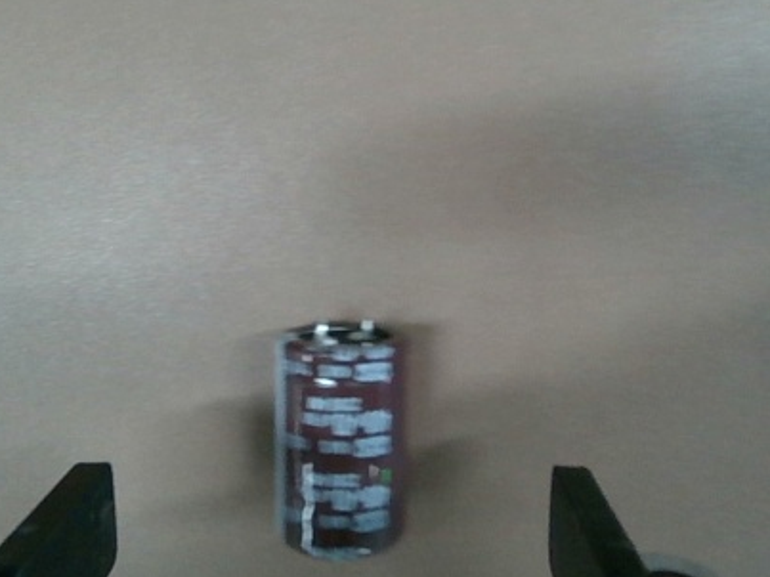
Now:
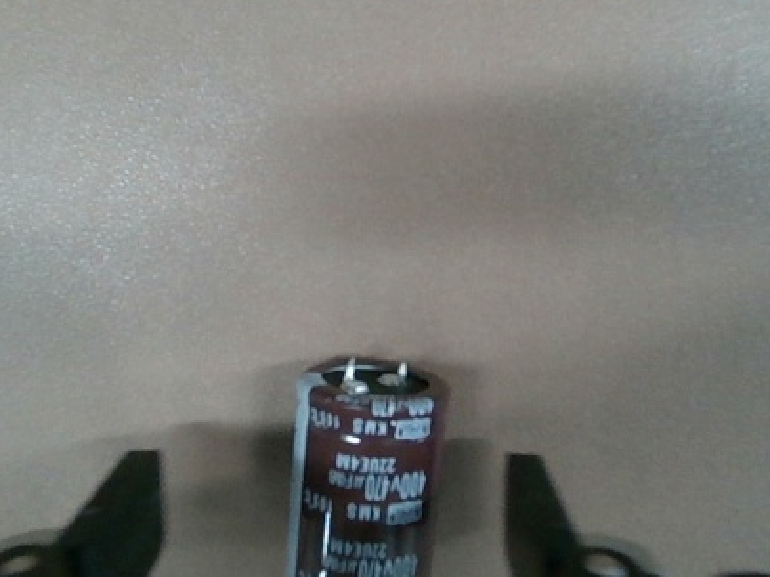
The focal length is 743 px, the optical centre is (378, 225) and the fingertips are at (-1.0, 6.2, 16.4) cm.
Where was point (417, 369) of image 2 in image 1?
[385, 327]
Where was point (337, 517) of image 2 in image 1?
[312, 453]
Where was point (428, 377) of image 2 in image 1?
[395, 333]
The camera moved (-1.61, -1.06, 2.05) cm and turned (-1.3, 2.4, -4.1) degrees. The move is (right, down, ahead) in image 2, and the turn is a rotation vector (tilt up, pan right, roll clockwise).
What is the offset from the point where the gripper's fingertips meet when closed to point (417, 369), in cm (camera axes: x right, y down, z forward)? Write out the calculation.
In image 1: (385, 327)
Lens distortion: small
With the camera's turn undone = (385, 327) rotated by (1.3, -2.4, 4.1) degrees = (347, 309)
Disparity in x = 347 - 417 = -70 px
Pixels from centre = 347 - 378 = -31 px
Depth = (focal length * move right - pixels from centre * move ahead) / disparity = (743 * (-1.61) - (-31) * 2.05) / (-70) = (-1196.23 - (-63.55)) / (-70) = -1132.68 / (-70) = 16.2 cm
Right of the camera = (x - centre x) * depth / focal length = (417 - 378) * 16.2 / 743 = 0.9 cm
Down from the camera = (y - centre y) * depth / focal length = (369 - 225) * 16.2 / 743 = 3.1 cm
From the fingertips = (right, down, depth) - fingertips = (0.9, 3.1, 16.2) - (-1.0, 6.2, 16.4) = (1.9, -3.1, -0.2) cm
Between the fingers? no
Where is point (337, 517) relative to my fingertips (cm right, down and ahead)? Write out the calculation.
In image 1: (312, 453)
Lens distortion: small
With the camera's turn undone = (312, 453) rotated by (1.3, -2.4, 4.1) degrees = (266, 429)
Disparity in y = 429 - 517 = -88 px
Pixels from centre = 429 - 225 = 204 px
Depth = (focal length * move down - pixels from centre * move ahead) / disparity = (743 * (-1.06) - 204 * 2.05) / (-88) = (-787.58 - 418.2) / (-88) = -1205.78 / (-88) = 13.7 cm
Right of the camera = (x - centre x) * depth / focal length = (337 - 378) * 13.7 / 743 = -0.8 cm
Down from the camera = (y - centre y) * depth / focal length = (517 - 225) * 13.7 / 743 = 5.4 cm
From the fingertips = (right, down, depth) - fingertips = (-0.8, 5.4, 13.7) - (-1.0, 6.2, 16.4) = (0.2, -0.8, -2.7) cm
Between the fingers? maybe
